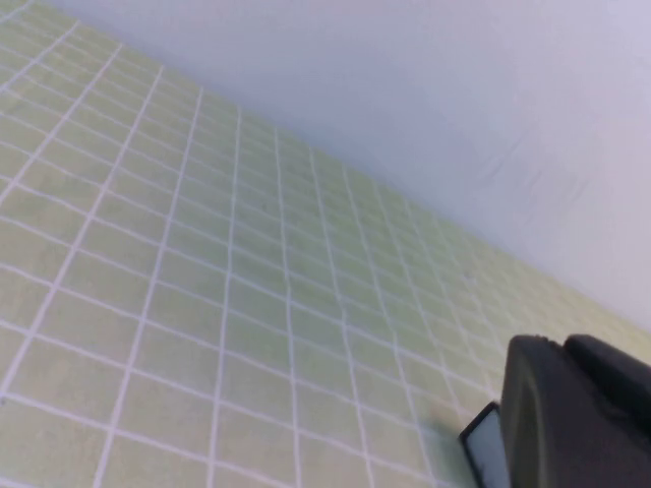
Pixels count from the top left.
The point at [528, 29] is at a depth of 0.78 meters.
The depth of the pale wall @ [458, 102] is 0.82 meters.
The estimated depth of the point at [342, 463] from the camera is 0.36 meters.
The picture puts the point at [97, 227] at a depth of 0.41 meters.
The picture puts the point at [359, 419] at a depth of 0.40 meters.
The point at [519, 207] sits 0.92 meters from the camera.
